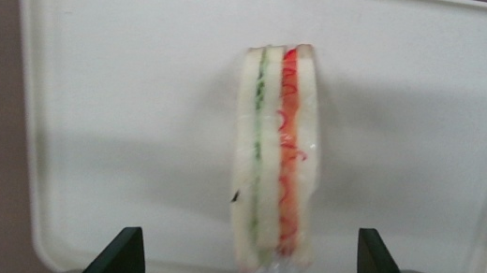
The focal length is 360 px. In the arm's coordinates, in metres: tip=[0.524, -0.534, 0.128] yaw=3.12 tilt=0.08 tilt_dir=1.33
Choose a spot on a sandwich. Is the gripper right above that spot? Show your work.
Sandwich: pixel (277, 159)
Where the gripper would land: (260, 188)
Offset right in the image: about 0.010 m
Offset up in the image: about 0.014 m
Image right, in the arm's axes = (cos(yaw), sin(yaw)) = (cos(3.12), sin(3.12)) = (-1.000, 0.022)
Image up, in the arm's axes = (-sin(yaw), cos(yaw)) = (-0.022, -1.000)
Move = offset right * image right + offset up * image up = 0.010 * (-1.000, 0.022) + 0.014 * (-0.022, -1.000) = (-0.010, -0.014) m
New position = tip + move = (0.524, -0.534) + (-0.010, -0.014) = (0.514, -0.548) m
Distance to move = sqrt((-0.010)^2 + (-0.014)^2) = 0.017 m
Lined up (within 0.02 m)? 0.017 < 0.02, so yes
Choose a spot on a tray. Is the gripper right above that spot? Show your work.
Tray: pixel (120, 75)
Where the gripper would land: (260, 188)
Offset right in the image: about -0.108 m
Offset up in the image: about 0.057 m
Image right, in the arm's axes = (cos(yaw), sin(yaw)) = (cos(3.12), sin(3.12)) = (-1.000, 0.022)
Image up, in the arm's axes = (-sin(yaw), cos(yaw)) = (-0.022, -1.000)
Move = offset right * image right + offset up * image up = -0.108 * (-1.000, 0.022) + 0.057 * (-0.022, -1.000) = (0.107, -0.059) m
New position = tip + move = (0.524, -0.534) + (0.107, -0.059) = (0.631, -0.593) m
Distance to move = sqrt(0.107^2 + (-0.059)^2) = 0.122 m
Lined up (within 0.02 m)? 0.122 >= 0.02, so no
